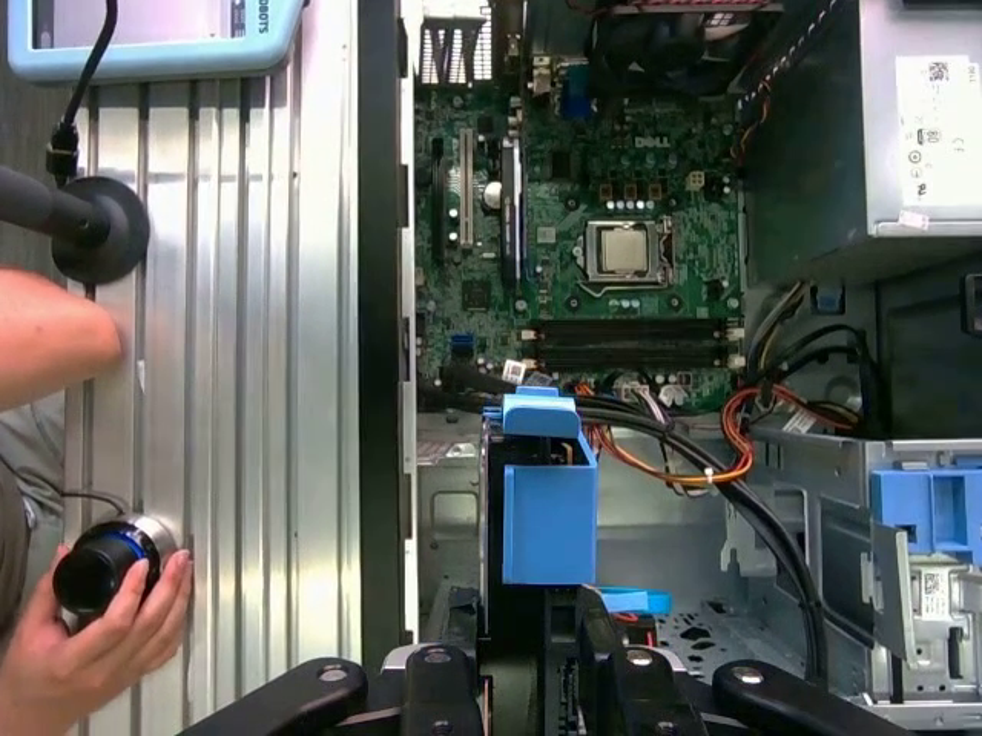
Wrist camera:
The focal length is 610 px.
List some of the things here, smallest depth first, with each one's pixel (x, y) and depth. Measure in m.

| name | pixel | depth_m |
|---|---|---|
| black computer fan | [629, 54] | 0.354 |
| light blue tablet frame | [270, 25] | 0.430 |
| green motherboard | [665, 169] | 0.450 |

